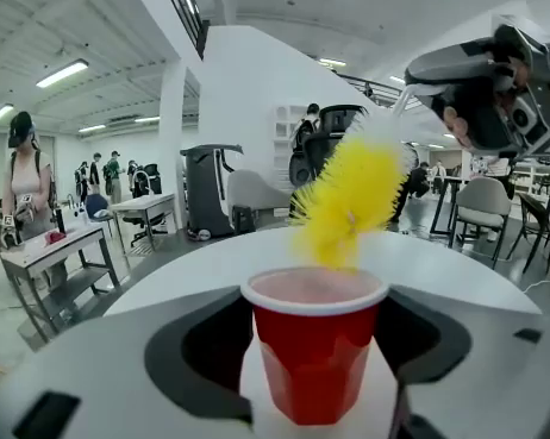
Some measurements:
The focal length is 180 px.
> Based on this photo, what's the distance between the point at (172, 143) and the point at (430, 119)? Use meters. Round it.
6.1 m
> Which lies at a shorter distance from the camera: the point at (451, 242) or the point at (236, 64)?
the point at (451, 242)
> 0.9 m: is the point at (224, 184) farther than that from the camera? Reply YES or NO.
YES
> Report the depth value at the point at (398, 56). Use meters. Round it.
3.9 m
